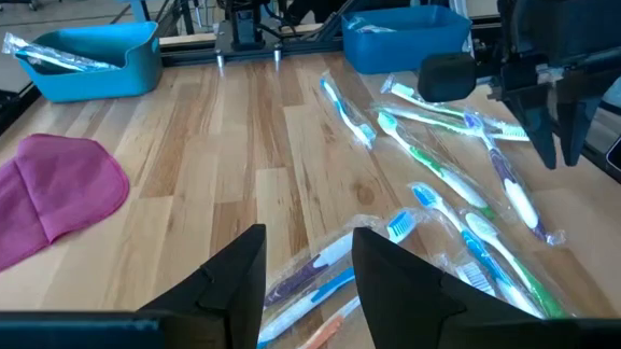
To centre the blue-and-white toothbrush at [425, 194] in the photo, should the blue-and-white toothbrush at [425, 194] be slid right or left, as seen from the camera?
left
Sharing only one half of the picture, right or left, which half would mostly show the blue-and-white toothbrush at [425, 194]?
right
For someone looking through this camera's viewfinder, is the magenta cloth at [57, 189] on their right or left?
left
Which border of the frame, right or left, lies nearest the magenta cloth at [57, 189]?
left
